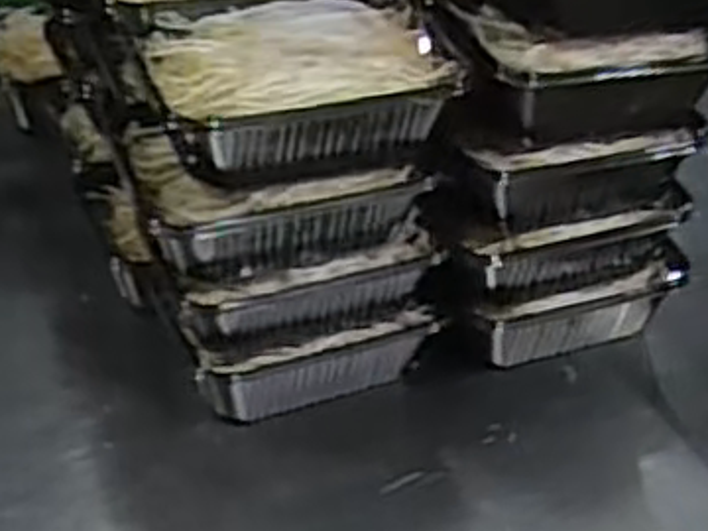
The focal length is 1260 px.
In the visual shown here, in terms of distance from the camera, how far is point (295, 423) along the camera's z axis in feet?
2.842

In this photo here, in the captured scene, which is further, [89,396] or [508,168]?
[89,396]

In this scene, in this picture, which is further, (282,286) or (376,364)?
(376,364)

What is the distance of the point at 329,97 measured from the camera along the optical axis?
2.325 ft

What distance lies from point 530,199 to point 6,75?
0.477 metres

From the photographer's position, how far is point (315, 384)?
86.5 centimetres

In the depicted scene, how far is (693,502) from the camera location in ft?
2.681

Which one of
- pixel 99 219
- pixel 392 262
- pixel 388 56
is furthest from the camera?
pixel 99 219

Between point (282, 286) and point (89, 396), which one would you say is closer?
point (282, 286)

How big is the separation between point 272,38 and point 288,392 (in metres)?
0.251

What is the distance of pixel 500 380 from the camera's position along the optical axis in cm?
89.5

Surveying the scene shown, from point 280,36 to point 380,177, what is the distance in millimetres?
100

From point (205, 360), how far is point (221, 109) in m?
0.188

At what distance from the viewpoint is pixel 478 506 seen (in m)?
0.816

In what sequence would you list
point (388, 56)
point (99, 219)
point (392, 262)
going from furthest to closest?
point (99, 219), point (392, 262), point (388, 56)

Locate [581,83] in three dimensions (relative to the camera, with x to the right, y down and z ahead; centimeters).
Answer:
(13.9, -11.2, 76.9)

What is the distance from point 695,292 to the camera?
956mm

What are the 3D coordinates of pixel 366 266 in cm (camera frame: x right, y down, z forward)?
(0.9, 0.1, 81.0)

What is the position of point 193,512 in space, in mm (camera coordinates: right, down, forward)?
(-98, 153, 799)

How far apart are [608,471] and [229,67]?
368 millimetres

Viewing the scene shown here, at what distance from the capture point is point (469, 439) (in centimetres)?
85.3

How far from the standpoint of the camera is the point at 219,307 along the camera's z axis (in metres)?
0.784

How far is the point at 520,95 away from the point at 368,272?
149 mm
